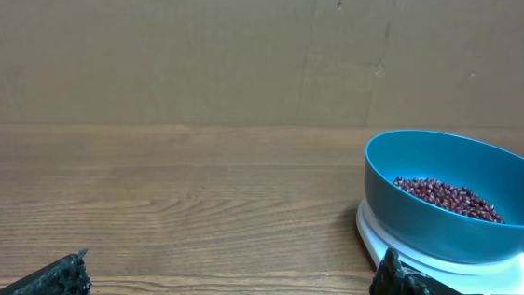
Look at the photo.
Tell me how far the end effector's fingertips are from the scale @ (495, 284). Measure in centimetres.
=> approximately 29.5 cm
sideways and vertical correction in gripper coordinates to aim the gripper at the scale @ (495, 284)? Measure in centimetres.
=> right by 22.9 cm, down by 13.9 cm
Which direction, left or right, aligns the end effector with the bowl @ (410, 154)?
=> right
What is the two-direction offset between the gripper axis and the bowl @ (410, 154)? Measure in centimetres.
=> right by 20.7 cm, down by 7.5 cm
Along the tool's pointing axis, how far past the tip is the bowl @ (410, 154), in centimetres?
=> approximately 25.9 cm
